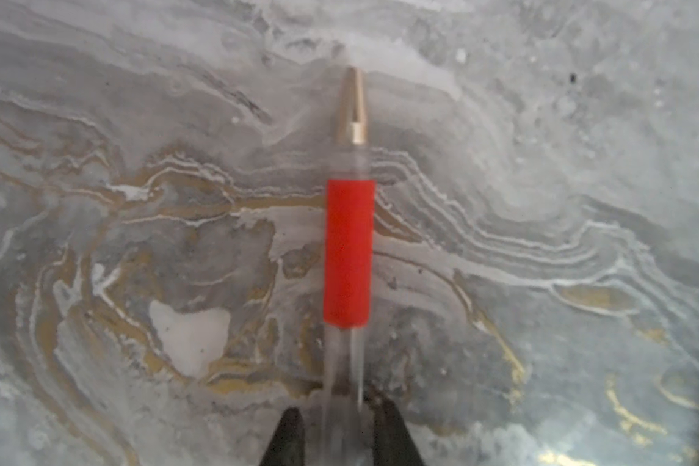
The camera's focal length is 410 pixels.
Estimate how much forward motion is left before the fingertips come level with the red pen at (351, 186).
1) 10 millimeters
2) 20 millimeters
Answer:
2) 20 millimeters
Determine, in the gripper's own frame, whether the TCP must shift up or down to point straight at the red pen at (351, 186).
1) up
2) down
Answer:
1) up
